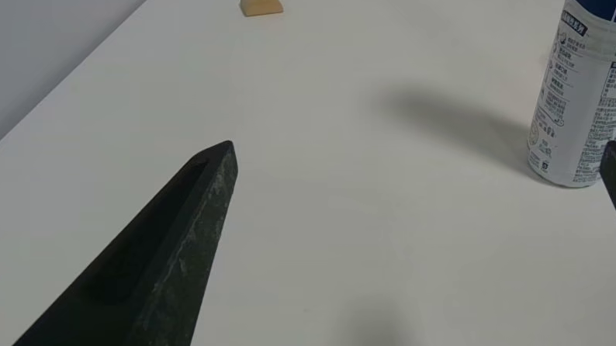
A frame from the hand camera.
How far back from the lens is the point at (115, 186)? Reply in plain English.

I'd estimate 296 millimetres.

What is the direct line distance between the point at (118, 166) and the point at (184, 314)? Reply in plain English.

approx 235 millimetres

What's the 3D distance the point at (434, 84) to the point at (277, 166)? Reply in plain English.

144 millimetres or so.

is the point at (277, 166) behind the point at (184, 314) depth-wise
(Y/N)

Y.

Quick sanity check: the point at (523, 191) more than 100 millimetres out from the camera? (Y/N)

Y.

